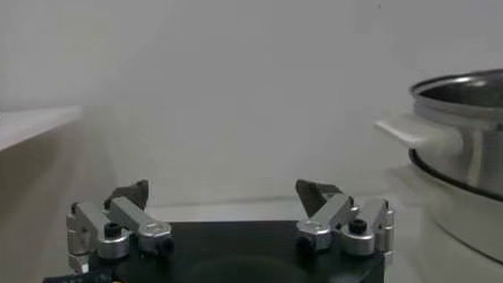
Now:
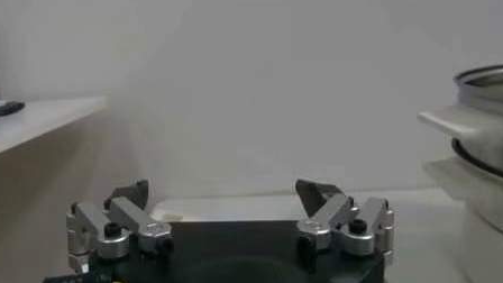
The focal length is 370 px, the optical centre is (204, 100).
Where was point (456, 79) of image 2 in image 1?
[412, 89]
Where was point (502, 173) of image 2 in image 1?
[451, 180]
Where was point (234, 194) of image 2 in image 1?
[209, 202]
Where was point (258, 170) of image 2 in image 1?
[233, 177]
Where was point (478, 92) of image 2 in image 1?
[428, 103]
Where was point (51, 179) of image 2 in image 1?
[27, 189]
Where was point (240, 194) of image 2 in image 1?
[216, 202]
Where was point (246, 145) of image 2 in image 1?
[221, 153]
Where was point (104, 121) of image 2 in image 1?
[81, 131]
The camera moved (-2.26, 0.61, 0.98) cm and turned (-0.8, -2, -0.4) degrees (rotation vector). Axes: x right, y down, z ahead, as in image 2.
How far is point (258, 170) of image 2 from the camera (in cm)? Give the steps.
Match in image 1: (233, 177)
Lens distortion: small
Without the rotation = (233, 177) rotated by (0.8, 2, 0.4) degrees = (245, 172)
Parallax in x = 245 − 258 = -13 px
Pixels from centre = 245 − 204 = 41 px
Depth = (focal length × move right − pixels from centre × move ahead) / parallax = (370 × (-2.26) − 41 × 0.98) / (-13) = (-836.2 − 40.18) / (-13) = -876.38 / (-13) = 67.4 cm
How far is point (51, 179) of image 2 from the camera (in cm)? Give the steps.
Match in image 1: (27, 189)
Lens distortion: small
Without the rotation = (27, 189) rotated by (0.8, 2, 0.4) degrees = (43, 181)
Parallax in x = 43 − 51 = -8 px, too small to triangulate
Depth by eye ≈ 74.7 cm
